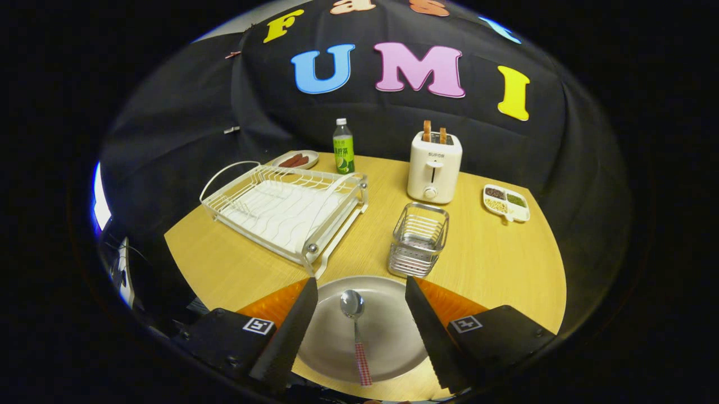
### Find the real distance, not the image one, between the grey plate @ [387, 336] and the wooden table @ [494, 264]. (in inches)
9.9

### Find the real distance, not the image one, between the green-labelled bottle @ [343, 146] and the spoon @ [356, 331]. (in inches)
20.2

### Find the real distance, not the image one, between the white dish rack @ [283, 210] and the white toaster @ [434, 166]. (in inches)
14.8

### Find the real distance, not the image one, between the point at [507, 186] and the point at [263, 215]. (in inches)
31.8

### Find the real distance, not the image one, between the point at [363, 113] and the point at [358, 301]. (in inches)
29.2

